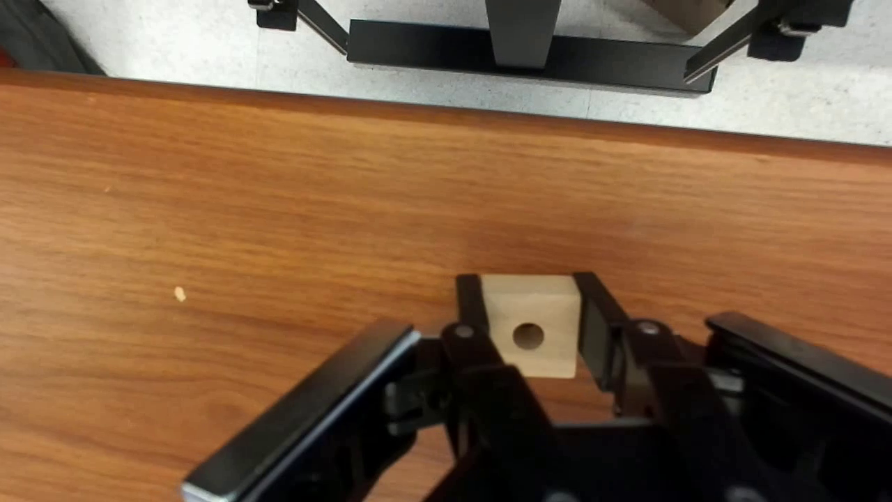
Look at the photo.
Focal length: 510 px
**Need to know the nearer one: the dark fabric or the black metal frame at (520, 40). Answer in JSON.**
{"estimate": "black metal frame"}

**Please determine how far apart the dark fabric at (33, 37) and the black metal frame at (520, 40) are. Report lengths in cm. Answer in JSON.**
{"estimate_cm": 82.2}

